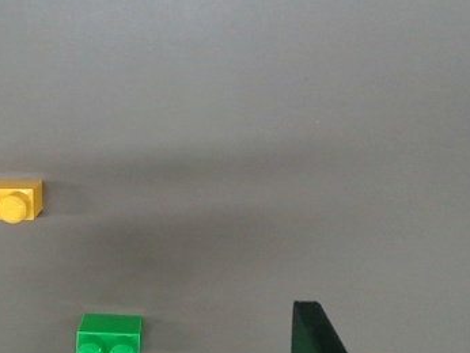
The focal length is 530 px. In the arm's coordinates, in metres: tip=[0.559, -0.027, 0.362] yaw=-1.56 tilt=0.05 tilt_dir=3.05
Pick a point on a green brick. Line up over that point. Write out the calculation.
Green brick: at (110, 341)
Where the gripper would land: (164, 122)
Offset right in the image ≈ -0.057 m
Offset up in the image ≈ -0.208 m
Image right, in the arm's axes = (cos(yaw), sin(yaw)) = (cos(-1.56), sin(-1.56)) = (0.011, -1.000)
Image up, in the arm's axes = (-sin(yaw), cos(yaw)) = (1.000, 0.011)
Move = offset right × image right + offset up × image up = -0.057 × (0.011, -1.000) + (-0.208) × (1.000, 0.011) = (-0.209, 0.055) m
Target = tip + move = (0.559, -0.027) + (-0.209, 0.055) = (0.350, 0.028) m
Distance to move = √((-0.209)² + 0.055²) = 0.216 m
Lined up to begin with (within 0.02 m)? 0.216 ≥ 0.02, so no
